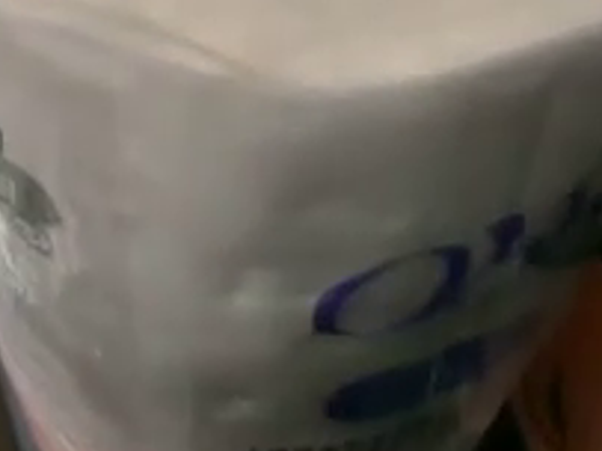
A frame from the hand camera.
Prompt: What depth does the camera see pixel x=422, y=212 at? Answer in a sentence.
Response: Pixel x=422, y=212 is at a depth of 63 millimeters.

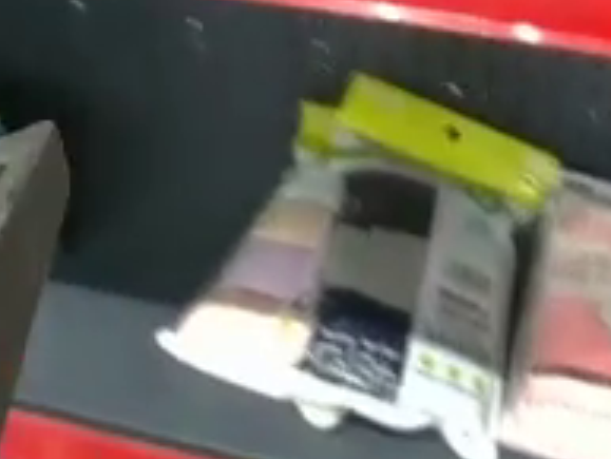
Prompt: What depth does the camera see pixel x=482, y=330 at? Answer in a sentence.
Response: Pixel x=482, y=330 is at a depth of 714 millimeters.

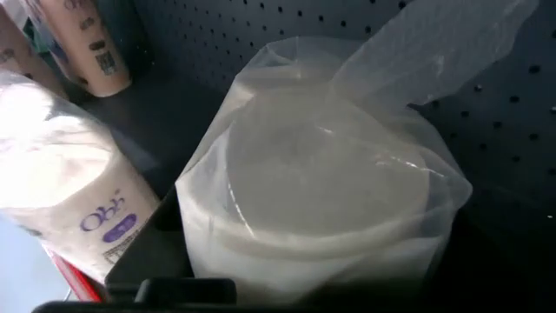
Prompt: What depth does the camera see pixel x=131, y=172 at? Answer in a sentence.
Response: Pixel x=131, y=172 is at a depth of 190 millimeters.

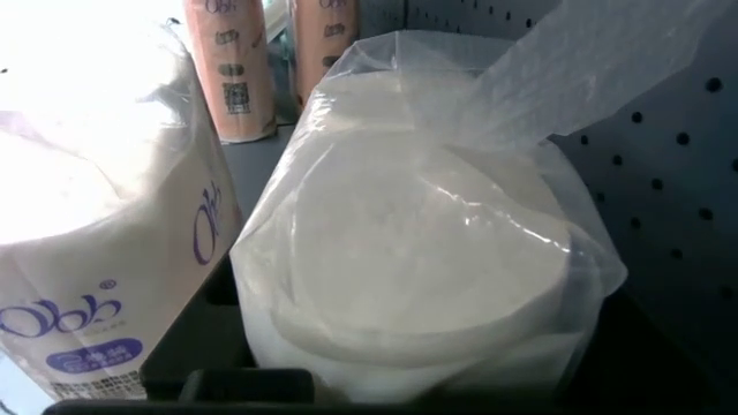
Prompt: What depth does the camera see pixel x=47, y=383 at? Answer in a sentence.
Response: Pixel x=47, y=383 is at a depth of 116 millimeters.

